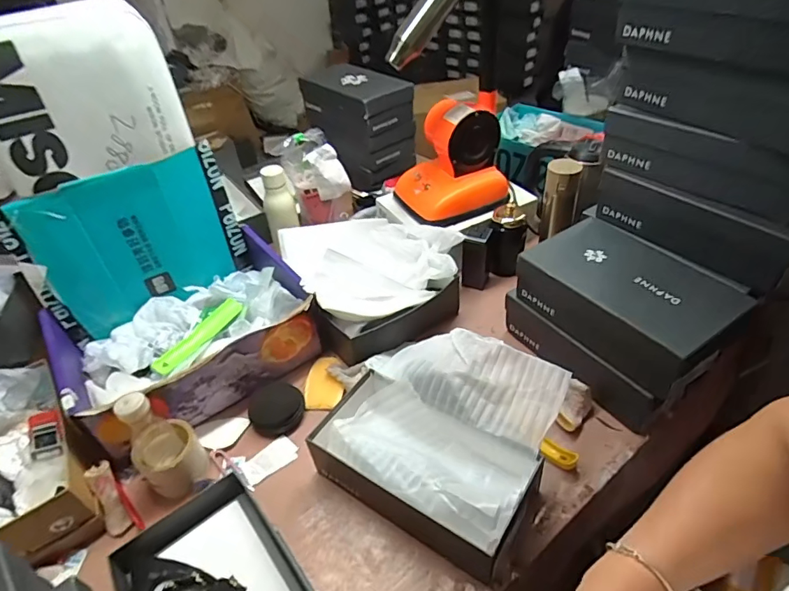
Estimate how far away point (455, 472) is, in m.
0.663
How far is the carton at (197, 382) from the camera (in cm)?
89.1
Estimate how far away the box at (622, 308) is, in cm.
78.9
